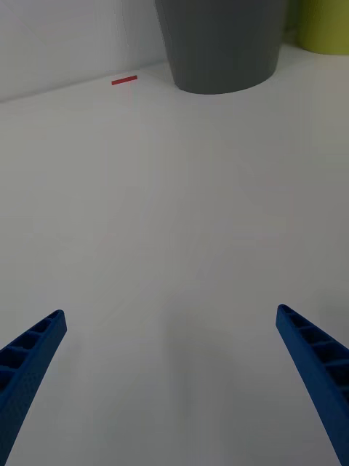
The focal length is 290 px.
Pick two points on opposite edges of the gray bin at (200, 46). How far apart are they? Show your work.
True size ≈ 15.2 cm
Edges: (166, 46), (278, 46)
Apparent size = 278 - 166 = 112 px
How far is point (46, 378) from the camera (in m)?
0.177
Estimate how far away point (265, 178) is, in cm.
26.5
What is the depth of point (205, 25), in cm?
33.6
